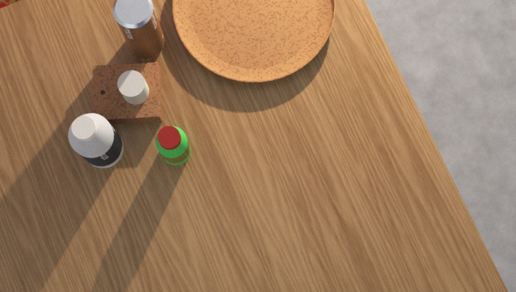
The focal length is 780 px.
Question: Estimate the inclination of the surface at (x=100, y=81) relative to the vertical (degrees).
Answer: 90

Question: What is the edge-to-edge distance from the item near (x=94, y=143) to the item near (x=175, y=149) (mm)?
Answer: 53

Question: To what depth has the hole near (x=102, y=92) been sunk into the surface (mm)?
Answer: 8

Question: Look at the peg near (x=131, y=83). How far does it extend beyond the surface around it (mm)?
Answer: 42

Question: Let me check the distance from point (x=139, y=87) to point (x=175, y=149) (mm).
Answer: 100

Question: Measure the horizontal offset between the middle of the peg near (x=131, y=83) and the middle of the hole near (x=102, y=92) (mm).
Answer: 46

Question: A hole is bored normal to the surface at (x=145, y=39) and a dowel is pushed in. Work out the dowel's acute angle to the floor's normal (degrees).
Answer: 90

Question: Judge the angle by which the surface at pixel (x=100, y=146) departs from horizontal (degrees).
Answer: 59

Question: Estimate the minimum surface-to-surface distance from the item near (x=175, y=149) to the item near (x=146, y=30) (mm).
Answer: 121

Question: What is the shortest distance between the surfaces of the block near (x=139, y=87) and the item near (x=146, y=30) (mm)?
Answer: 15

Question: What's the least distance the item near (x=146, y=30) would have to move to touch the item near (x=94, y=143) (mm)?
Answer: 113

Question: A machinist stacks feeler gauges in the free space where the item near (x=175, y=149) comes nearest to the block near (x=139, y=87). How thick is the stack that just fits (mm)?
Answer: 26

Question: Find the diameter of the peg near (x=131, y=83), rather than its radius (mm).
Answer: 37

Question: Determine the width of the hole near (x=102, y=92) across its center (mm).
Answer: 7

